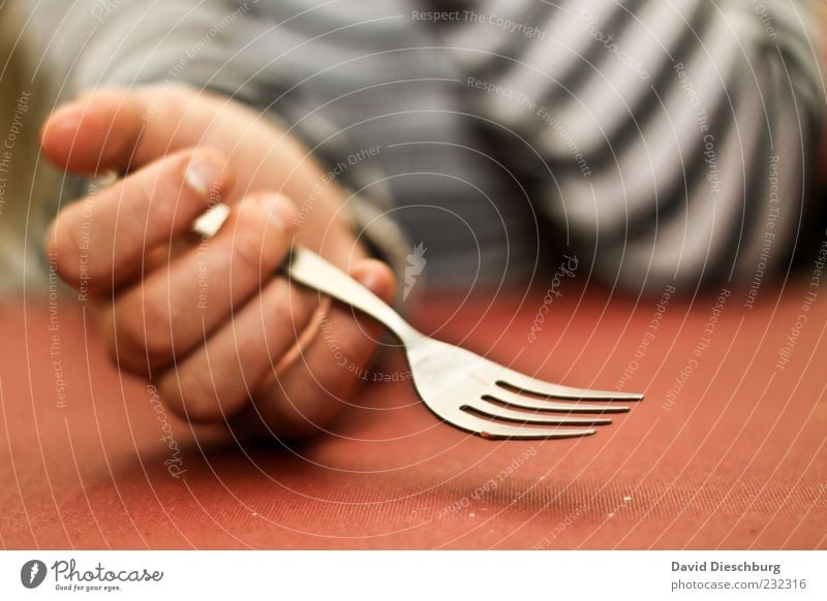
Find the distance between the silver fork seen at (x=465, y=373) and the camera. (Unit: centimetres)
35 centimetres

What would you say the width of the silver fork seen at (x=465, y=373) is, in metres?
0.02 metres

